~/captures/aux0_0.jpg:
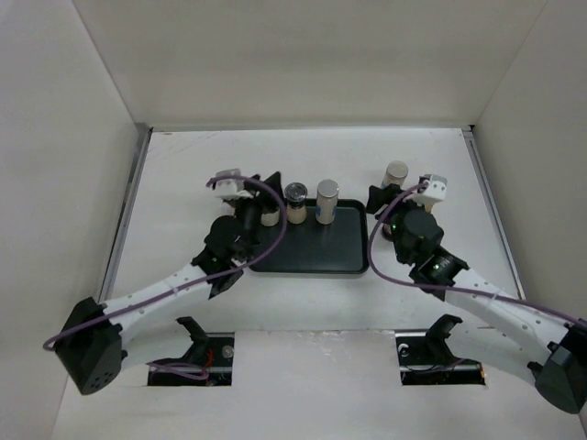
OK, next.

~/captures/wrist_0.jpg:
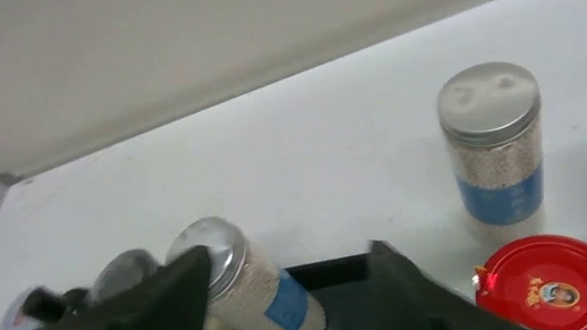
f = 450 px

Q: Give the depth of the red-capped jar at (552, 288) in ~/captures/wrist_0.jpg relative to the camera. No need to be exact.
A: 21 cm.
